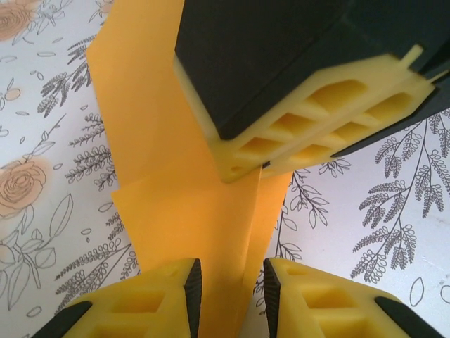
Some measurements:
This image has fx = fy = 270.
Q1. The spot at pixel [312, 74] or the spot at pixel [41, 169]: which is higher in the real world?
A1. spot at pixel [312, 74]

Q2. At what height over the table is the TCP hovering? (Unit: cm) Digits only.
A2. 1.8

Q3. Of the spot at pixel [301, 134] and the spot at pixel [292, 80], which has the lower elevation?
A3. spot at pixel [301, 134]

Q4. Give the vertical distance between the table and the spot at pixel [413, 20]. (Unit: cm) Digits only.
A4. 8.9

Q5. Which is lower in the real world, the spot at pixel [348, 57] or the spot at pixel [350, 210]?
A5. spot at pixel [350, 210]

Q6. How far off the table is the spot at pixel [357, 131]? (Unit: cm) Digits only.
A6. 5.5

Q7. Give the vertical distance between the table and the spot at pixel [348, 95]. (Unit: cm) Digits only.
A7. 7.3

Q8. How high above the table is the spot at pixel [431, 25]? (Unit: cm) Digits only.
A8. 8.7

